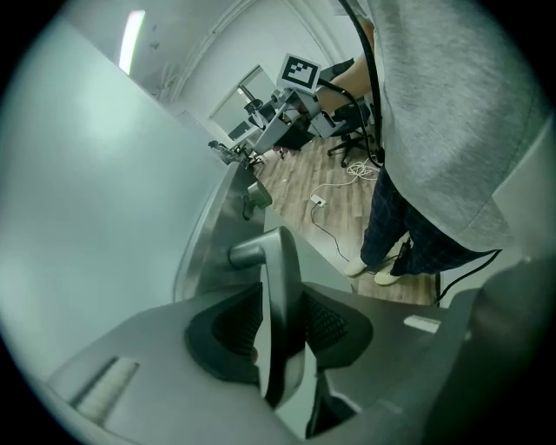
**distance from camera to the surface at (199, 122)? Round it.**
9 ft

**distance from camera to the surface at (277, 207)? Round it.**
5 ft

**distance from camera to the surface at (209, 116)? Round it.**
8 ft

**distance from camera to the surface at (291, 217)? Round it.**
5 ft

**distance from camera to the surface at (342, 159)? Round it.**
4 ft

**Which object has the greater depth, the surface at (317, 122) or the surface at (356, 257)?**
The surface at (356, 257)

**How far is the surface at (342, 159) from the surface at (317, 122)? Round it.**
5 ft

